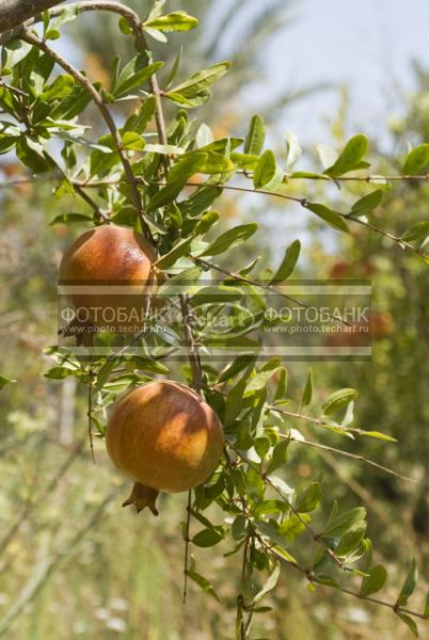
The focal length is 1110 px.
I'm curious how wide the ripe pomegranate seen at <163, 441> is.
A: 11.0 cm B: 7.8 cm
B
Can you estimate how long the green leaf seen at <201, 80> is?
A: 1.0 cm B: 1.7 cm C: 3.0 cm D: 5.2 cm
D
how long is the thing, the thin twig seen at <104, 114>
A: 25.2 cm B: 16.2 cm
B
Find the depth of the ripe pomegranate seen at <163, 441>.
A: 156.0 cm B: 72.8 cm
B
